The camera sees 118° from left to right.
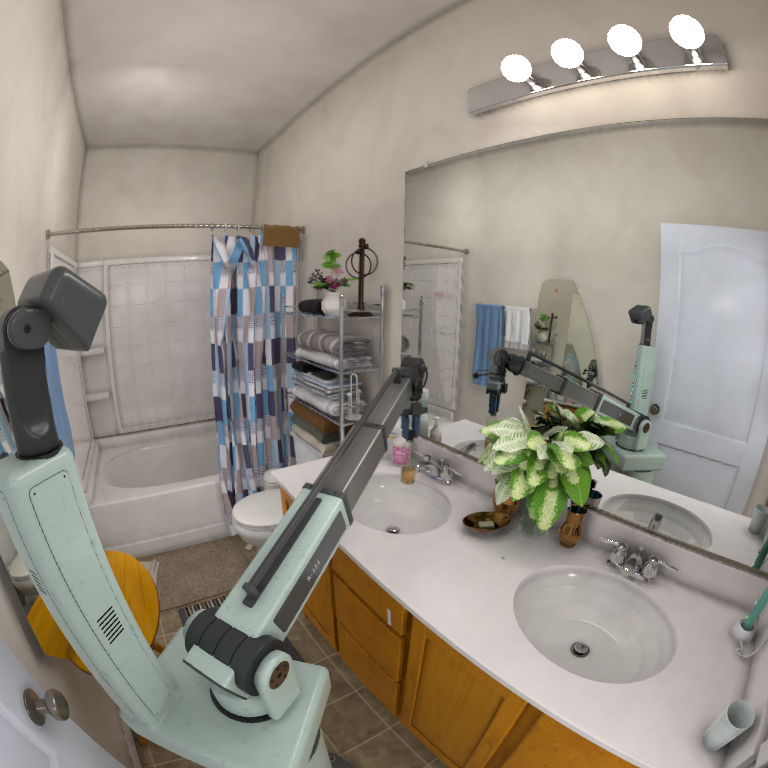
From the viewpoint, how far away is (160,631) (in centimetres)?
134.5

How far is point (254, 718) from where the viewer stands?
0.437 metres

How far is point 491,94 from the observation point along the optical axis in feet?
3.104

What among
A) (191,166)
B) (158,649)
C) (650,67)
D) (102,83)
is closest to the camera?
(650,67)

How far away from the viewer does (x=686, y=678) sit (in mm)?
409

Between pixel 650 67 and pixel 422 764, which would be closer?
pixel 650 67

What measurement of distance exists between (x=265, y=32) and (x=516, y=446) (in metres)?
2.000

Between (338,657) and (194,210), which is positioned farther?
(194,210)

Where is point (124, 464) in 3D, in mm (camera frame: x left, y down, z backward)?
(2005, 622, -2363)

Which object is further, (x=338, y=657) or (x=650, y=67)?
(x=338, y=657)

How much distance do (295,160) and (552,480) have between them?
2.403 meters

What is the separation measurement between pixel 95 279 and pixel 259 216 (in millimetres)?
1428

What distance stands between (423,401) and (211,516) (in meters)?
1.776

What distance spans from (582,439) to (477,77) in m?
1.259

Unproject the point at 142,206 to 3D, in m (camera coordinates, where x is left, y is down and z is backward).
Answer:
(1.879, -1.381, -2.259)

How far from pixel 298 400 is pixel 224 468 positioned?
745 mm

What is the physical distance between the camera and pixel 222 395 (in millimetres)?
1992

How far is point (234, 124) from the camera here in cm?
209.2

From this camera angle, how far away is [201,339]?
2.801 m

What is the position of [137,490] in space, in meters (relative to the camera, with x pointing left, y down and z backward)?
(1.521, 0.657, -1.898)

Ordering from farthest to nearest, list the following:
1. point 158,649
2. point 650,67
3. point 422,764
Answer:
point 158,649 → point 422,764 → point 650,67

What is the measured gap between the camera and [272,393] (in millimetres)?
2189

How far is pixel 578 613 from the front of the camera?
789mm
